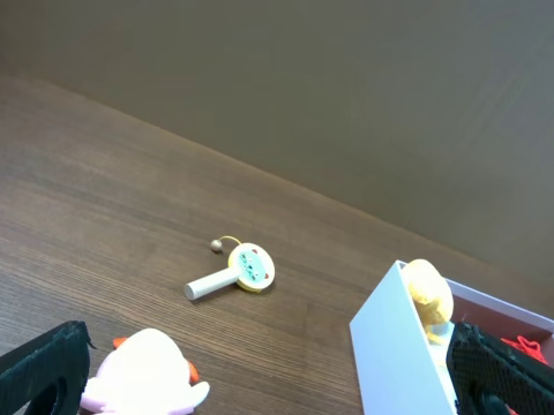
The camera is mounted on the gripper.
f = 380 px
Give an estimate of the distance between point <346, 325> and point <75, 170>. [cm] Roughly is fine. Reply in plain English.
Answer:
My estimate is 34 centimeters.
How far would I have to move to get from point <76, 17> to point <464, 189> in a straight line, in cm? Roughly is fine. Reply in plain English.
Answer:
Around 65 centimeters, point to point.
Point <64, 278> or point <76, 17>, farther from camera? Reply in plain English.
Answer:
Point <76, 17> is more distant.
Is point <346, 325> or point <73, 339> the nearer one? Reply in plain English.
Answer:
Point <73, 339>, by the look of it.
Less than 17 centimeters between the lens and point <317, 377>?
Answer:
No.
